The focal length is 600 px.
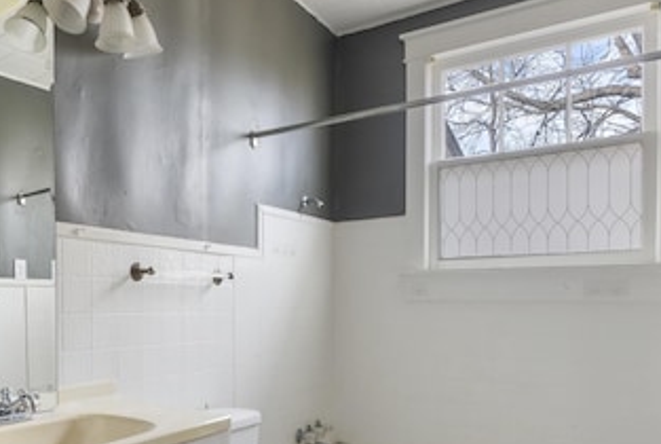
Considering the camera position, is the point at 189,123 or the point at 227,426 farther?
the point at 189,123

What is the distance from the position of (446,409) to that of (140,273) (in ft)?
5.94

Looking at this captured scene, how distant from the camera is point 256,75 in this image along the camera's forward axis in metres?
2.83

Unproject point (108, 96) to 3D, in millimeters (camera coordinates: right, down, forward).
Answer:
(-749, -425, 1979)

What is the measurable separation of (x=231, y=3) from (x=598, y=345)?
7.12 feet

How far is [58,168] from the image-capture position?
1745 mm

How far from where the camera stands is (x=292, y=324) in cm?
295

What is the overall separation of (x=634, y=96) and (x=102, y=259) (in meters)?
2.44

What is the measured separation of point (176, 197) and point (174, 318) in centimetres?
46

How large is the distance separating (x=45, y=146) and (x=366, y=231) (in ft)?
6.43

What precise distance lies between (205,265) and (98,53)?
0.88 m

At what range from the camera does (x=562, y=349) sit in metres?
2.94

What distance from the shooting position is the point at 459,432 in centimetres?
305

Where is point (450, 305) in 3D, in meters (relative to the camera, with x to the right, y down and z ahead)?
(0.57, 0.43, 3.15)

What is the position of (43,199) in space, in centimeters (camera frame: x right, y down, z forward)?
(-85, -7, 168)

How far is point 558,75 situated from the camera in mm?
2525

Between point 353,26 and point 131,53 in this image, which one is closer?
point 131,53

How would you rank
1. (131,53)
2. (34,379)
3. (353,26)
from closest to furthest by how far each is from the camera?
(34,379) < (131,53) < (353,26)

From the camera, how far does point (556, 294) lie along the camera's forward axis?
2956mm

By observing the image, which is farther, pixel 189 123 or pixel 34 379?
pixel 189 123

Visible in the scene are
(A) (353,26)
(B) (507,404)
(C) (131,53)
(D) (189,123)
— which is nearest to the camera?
(C) (131,53)

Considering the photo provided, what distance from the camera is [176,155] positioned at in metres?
2.28

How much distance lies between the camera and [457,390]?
3085mm
